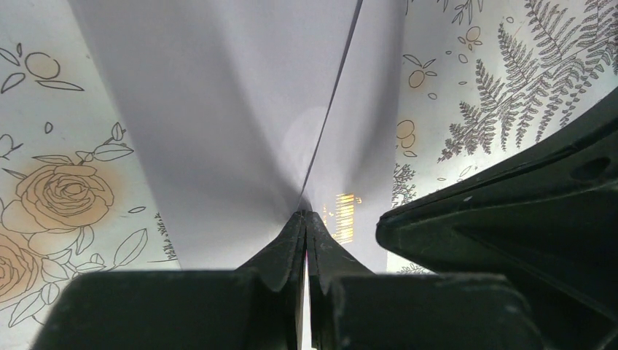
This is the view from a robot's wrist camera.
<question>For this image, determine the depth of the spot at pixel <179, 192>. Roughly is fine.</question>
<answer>123 mm.</answer>
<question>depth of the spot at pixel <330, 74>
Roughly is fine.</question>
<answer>124 mm.</answer>
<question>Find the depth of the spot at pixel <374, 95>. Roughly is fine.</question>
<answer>137 mm.</answer>
